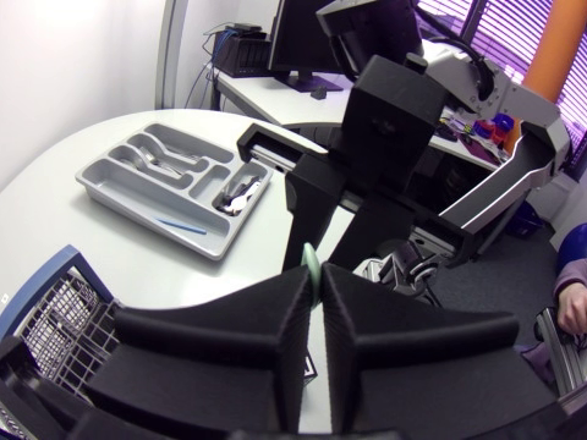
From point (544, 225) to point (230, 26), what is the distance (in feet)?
13.124

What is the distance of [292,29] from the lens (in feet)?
3.186

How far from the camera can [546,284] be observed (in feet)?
5.525

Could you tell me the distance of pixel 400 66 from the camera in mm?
107

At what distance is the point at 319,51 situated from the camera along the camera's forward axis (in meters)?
1.131

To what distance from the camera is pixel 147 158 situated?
55.4cm

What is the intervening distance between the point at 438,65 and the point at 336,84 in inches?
58.27

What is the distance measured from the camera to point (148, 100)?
1053 mm

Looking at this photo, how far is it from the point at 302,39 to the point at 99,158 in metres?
0.972

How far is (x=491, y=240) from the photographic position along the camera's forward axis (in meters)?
1.610

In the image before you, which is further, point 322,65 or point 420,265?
point 322,65

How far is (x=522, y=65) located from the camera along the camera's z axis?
1651 mm

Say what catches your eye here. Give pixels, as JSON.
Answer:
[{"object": "tray", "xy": [170, 183]}]

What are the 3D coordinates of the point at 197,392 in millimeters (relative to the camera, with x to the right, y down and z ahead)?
(-15, 26, 34)

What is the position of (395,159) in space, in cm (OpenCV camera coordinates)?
(5.5, -3.3, 14.1)

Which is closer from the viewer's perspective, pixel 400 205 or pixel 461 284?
pixel 400 205

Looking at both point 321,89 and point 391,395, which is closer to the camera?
point 391,395

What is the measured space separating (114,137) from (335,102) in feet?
3.248
